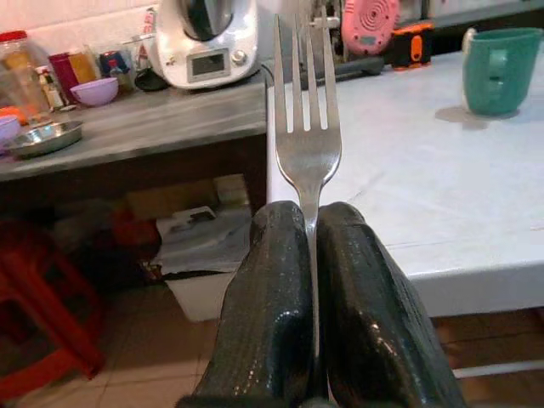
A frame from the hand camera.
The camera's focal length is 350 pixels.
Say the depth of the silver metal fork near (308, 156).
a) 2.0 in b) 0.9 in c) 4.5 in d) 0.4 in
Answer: c
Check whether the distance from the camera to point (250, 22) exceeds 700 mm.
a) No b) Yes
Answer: b
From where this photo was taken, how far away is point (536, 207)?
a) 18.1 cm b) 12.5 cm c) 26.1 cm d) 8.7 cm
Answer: c
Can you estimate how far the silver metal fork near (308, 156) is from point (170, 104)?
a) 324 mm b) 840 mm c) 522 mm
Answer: b
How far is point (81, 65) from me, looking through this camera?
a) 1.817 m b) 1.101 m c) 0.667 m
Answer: b
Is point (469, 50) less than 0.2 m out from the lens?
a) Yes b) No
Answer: b
